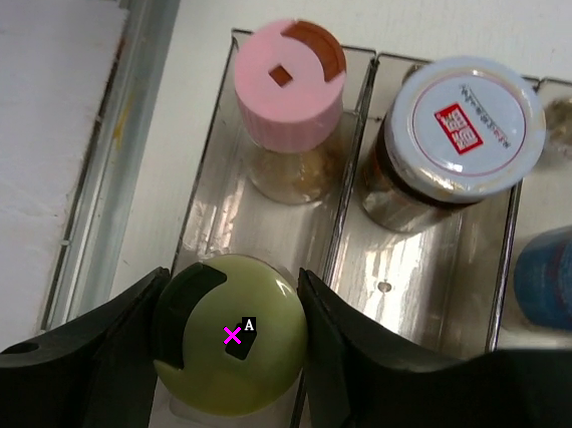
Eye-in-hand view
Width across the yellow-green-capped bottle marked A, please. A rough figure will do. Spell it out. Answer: four centimetres
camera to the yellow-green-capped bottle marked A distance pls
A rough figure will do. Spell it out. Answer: eleven centimetres
